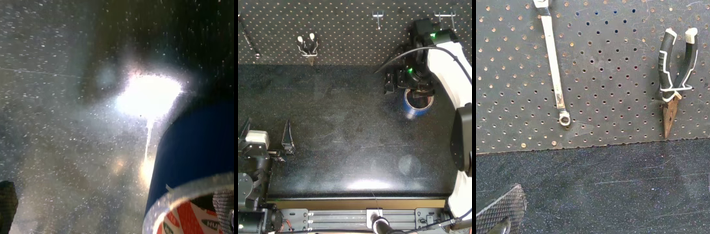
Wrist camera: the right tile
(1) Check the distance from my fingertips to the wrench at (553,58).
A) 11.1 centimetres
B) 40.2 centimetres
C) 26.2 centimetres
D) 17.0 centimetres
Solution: C
